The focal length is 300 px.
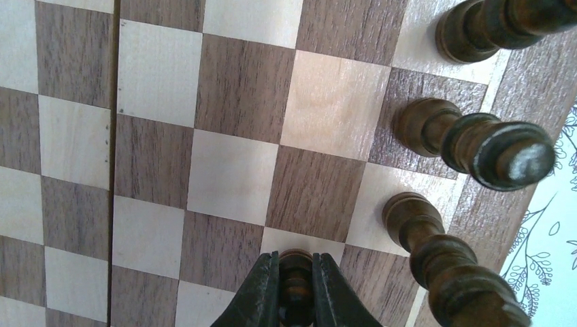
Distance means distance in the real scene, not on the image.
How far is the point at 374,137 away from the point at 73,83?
0.345 feet

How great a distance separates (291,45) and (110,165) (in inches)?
3.07

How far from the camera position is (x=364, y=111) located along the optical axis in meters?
0.09

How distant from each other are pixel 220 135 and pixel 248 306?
0.06 m

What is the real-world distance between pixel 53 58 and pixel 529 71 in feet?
0.51

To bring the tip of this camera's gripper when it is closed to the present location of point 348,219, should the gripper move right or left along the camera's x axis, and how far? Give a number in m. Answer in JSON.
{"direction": "right", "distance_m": 0.019}

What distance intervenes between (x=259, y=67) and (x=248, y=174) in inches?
1.42

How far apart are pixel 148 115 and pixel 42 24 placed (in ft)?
0.15

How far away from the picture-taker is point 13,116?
108 millimetres

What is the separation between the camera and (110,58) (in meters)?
0.10

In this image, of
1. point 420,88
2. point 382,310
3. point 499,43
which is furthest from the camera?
point 382,310

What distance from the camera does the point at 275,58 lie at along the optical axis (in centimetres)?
9.3

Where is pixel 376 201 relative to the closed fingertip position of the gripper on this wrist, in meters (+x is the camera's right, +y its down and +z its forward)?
(0.028, -0.021, 0.006)

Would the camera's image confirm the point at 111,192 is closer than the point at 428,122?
No

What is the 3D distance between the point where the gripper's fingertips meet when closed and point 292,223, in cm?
1.7

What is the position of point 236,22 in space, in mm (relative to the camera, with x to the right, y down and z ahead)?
(-17, -43, 91)

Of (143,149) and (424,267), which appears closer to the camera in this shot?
(424,267)

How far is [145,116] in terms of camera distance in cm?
10.2

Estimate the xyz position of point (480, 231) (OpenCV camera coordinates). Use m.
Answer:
(0.065, 0.024, 0.100)

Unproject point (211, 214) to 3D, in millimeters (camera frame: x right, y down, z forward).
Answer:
(-29, 19, 108)

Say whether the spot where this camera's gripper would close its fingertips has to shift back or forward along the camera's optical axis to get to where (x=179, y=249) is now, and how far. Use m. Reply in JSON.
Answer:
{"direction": "forward", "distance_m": 0.018}

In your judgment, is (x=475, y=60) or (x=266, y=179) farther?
(x=266, y=179)

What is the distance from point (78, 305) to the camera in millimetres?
125

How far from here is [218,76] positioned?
96 millimetres

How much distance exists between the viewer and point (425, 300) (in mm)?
108

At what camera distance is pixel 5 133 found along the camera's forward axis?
0.360ft

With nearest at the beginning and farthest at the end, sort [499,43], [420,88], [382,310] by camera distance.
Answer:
[499,43]
[420,88]
[382,310]
